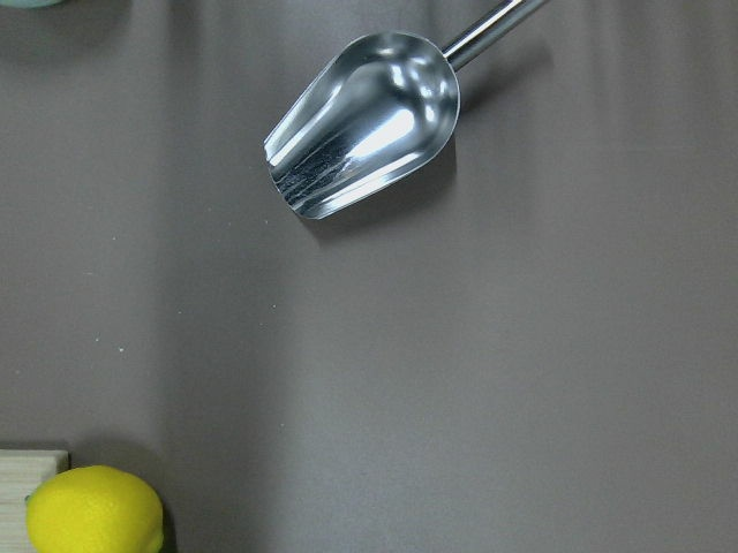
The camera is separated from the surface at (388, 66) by 0.357 meters.
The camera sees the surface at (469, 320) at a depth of 0.388 meters.
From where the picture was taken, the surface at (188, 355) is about 0.393 meters away.
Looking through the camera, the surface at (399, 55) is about 0.355 meters away.
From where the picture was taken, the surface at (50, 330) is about 0.396 meters away.
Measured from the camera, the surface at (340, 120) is 0.366 meters away.
